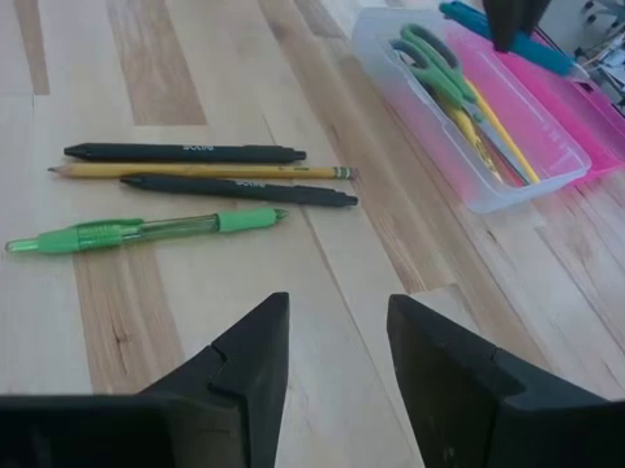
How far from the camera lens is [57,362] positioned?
17.4 cm

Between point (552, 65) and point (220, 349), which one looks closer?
point (220, 349)

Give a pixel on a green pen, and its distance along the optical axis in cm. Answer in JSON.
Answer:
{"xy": [143, 233], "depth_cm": 21.5}

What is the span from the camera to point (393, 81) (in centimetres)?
35.8

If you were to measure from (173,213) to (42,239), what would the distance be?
0.066 metres

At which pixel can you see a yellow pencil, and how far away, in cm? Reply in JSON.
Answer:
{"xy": [202, 169], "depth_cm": 25.3}

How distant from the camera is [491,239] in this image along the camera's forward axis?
325 millimetres

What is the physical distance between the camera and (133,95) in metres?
0.272

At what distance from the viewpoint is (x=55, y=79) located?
0.255 meters

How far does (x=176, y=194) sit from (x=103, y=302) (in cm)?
7.5

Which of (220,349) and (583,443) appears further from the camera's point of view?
(220,349)

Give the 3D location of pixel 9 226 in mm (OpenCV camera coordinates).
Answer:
(-145, -3, 197)

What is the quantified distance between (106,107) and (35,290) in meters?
0.127

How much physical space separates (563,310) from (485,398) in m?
0.296

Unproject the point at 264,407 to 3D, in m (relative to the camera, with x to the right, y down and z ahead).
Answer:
(-0.008, 0.030, 0.072)

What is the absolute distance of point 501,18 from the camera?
316 millimetres

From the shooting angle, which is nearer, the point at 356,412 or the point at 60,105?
the point at 356,412

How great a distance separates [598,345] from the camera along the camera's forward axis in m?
0.305

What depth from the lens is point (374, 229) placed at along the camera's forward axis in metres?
0.285
